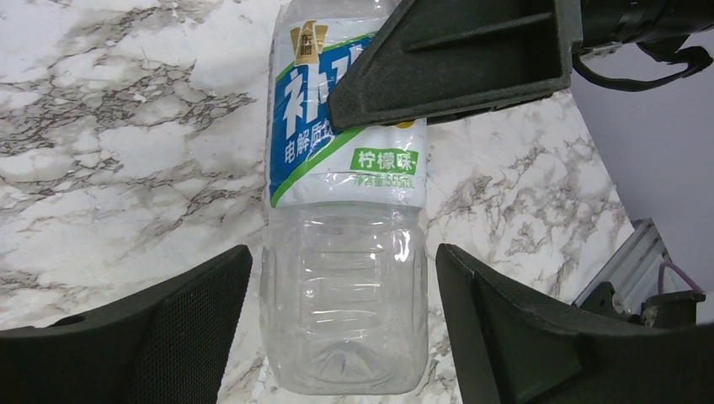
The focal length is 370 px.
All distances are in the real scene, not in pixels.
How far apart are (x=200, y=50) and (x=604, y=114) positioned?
663 millimetres

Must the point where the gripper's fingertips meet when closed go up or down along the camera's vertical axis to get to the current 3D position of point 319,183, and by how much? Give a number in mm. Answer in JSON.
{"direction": "up", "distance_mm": 27}

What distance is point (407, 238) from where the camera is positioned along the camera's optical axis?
5.14 inches

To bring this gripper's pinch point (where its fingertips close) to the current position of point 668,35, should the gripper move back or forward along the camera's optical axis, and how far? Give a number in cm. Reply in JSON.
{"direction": "forward", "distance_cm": 2.9}

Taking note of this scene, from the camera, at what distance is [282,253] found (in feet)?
0.41

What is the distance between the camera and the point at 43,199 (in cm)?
23.9

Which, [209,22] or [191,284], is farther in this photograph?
[209,22]

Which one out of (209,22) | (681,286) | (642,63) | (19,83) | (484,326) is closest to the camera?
(484,326)

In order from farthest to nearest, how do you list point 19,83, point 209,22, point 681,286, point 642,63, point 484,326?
point 681,286
point 642,63
point 209,22
point 19,83
point 484,326

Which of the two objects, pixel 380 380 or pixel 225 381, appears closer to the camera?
pixel 380 380

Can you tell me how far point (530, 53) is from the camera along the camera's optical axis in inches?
4.95

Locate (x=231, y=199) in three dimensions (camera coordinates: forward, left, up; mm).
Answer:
(301, 107, 6)

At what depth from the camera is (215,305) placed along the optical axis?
0.11 meters

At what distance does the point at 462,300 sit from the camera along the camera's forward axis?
0.12 meters

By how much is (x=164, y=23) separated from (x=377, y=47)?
26.7 centimetres

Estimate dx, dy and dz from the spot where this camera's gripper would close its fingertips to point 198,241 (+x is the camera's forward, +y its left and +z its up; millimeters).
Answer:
(132, 118, -9)

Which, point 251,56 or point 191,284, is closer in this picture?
point 191,284

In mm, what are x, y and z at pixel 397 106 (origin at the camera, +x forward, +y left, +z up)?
(127, -13, 35)

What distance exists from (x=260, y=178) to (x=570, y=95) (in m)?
0.58

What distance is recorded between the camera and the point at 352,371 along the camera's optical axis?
0.403ft

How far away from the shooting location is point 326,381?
0.12 meters

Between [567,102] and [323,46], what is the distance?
0.62 meters

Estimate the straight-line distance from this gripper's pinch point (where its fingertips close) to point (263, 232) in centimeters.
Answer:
17.6

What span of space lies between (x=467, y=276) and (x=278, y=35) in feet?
0.36

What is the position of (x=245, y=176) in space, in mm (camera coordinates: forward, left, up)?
(311, 98, 26)

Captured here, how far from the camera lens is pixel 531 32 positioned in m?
0.12

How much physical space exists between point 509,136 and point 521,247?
0.16m
